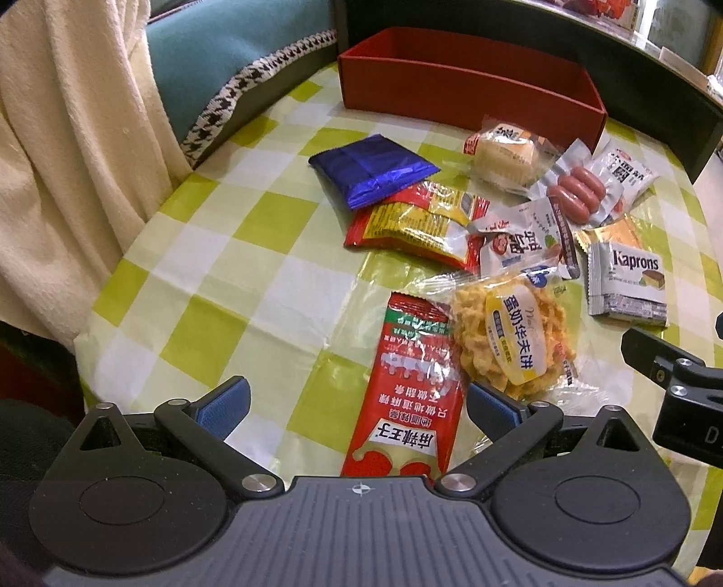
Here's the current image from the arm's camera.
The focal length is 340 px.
- Depth estimate for point (574, 305), please. Use m.
= 0.214
- farther from camera: point (612, 352) than point (386, 69)?
= No.
- What depth does the camera see point (320, 367) at? Use m.
= 0.210
- Which is nearer to us in this shot, point (531, 207) or point (389, 103)?
= point (531, 207)
- Estimate how far point (320, 367) lies from point (386, 69) in the physical scene. Use m.
= 0.299
- Calculate the distance from point (515, 287) to point (389, 103). Use m.
= 0.264
- How far back from the lens is point (515, 287)? Use m.
= 0.179
